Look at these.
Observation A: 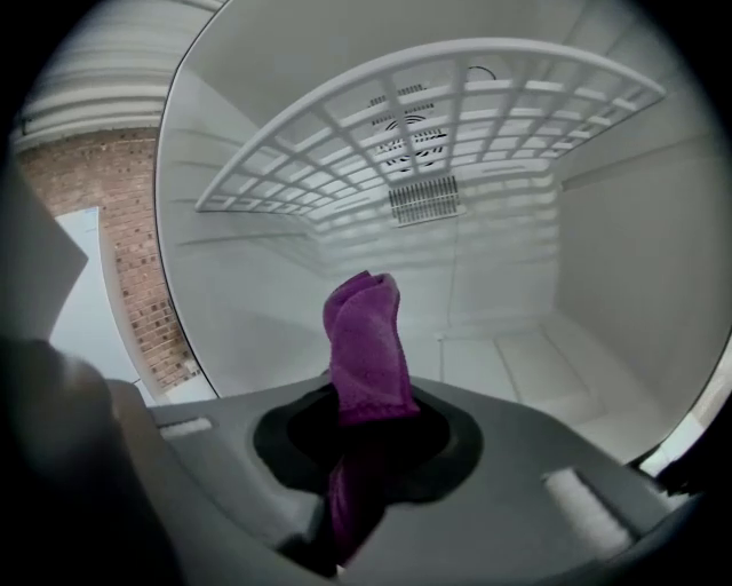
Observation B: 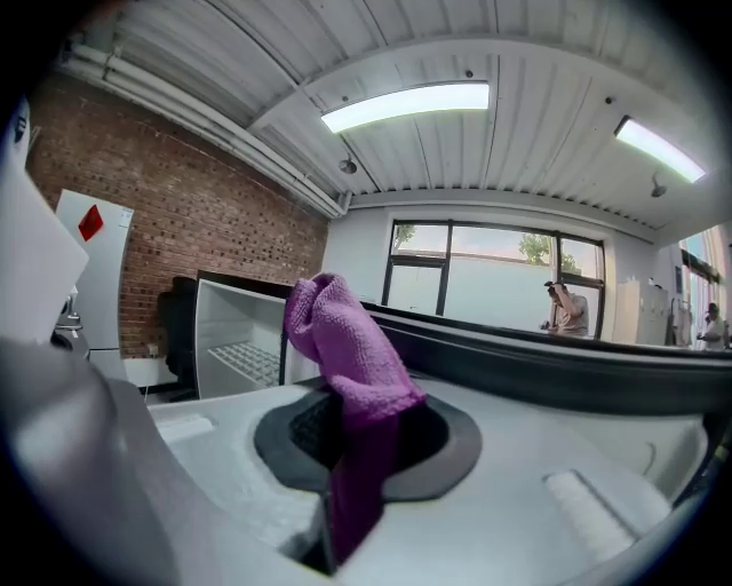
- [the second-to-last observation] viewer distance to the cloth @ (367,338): 0.089m.
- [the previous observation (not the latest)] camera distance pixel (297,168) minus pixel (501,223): 0.043m.
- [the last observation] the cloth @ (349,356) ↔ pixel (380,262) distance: 2.588m.
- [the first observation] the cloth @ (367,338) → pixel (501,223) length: 0.209m.
